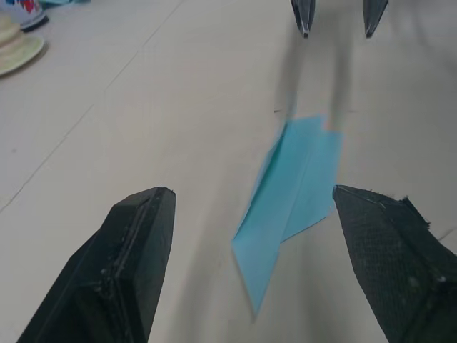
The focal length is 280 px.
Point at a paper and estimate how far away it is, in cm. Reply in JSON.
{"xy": [290, 199], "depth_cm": 19.6}
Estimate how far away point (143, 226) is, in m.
0.068
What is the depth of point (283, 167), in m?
0.214
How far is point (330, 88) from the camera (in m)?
0.259
